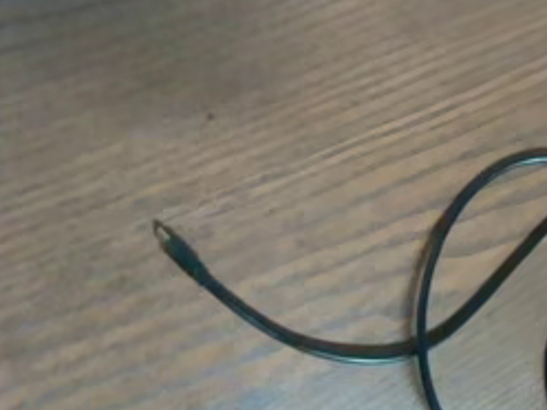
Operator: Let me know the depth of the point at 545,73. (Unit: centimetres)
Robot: 37.4
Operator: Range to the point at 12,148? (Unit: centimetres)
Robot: 34.5
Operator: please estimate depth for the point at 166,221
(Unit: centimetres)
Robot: 34.4
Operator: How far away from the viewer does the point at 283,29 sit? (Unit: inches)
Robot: 14.4
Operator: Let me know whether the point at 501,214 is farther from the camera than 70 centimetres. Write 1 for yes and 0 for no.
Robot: 0
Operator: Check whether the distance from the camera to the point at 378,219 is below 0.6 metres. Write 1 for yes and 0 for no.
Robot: 1
